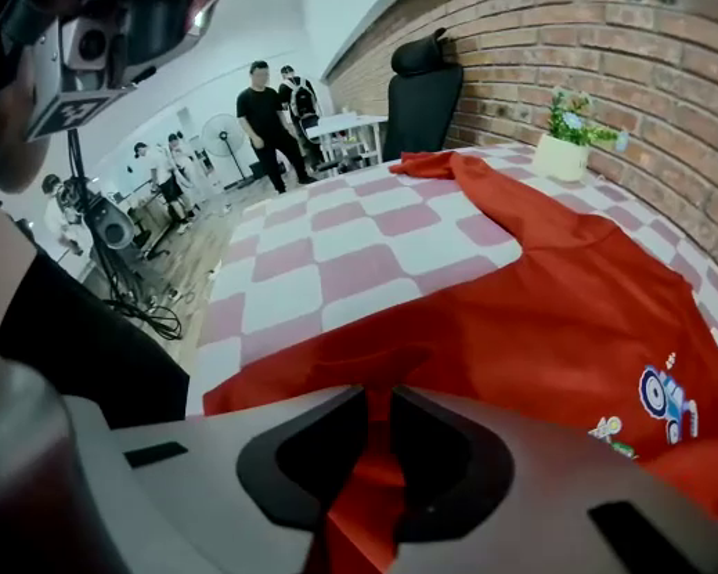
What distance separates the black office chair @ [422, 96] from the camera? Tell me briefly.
Looks like 630 millimetres.

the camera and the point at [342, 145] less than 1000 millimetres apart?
No

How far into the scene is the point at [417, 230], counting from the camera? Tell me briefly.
249 millimetres, roughly.

